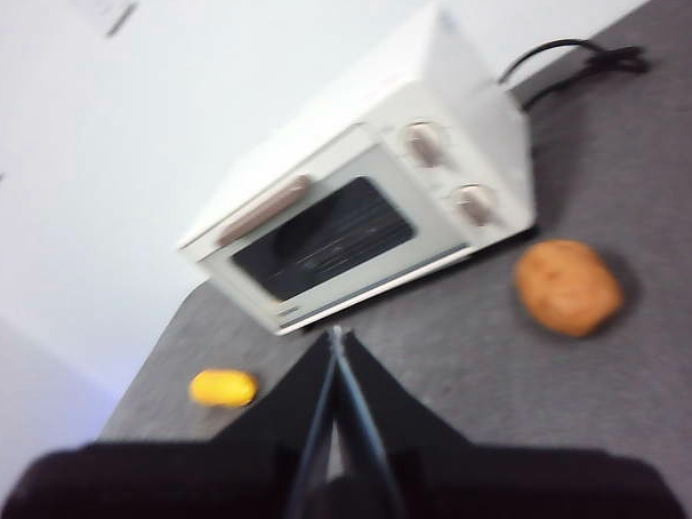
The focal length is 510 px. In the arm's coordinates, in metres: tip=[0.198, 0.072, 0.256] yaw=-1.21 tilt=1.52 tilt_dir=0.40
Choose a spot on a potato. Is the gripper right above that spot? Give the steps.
Potato: pixel (569, 287)
Going straight down, the gripper lands: below the picture
Error right in the picture ≈ 0.068 m
Error up in the picture ≈ 0.207 m
Picture right, in the arm's axes = (cos(yaw), sin(yaw)) = (cos(-1.21), sin(-1.21)) = (0.353, -0.936)
Picture up, in the arm's axes = (-sin(yaw), cos(yaw)) = (0.936, 0.353)
Move = error right × picture right + error up × picture up = 0.068 × (0.353, -0.936) + 0.207 × (0.936, 0.353) = (0.218, 0.009) m
Goal = tip + move = (0.198, 0.072) + (0.218, 0.009) = (0.416, 0.081) m
Distance to move = √(0.218² + 0.009²) = 0.218 m
Lined up (within 0.02 m)? 0.218 ≥ 0.02, so no
